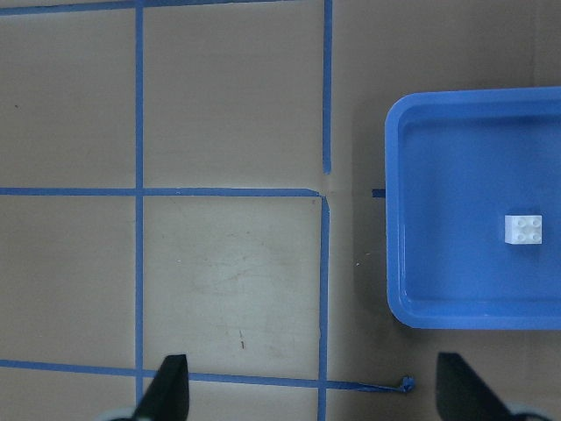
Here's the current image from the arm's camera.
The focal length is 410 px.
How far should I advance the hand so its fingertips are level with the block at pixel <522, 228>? 29.9 cm
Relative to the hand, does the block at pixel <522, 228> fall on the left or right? right
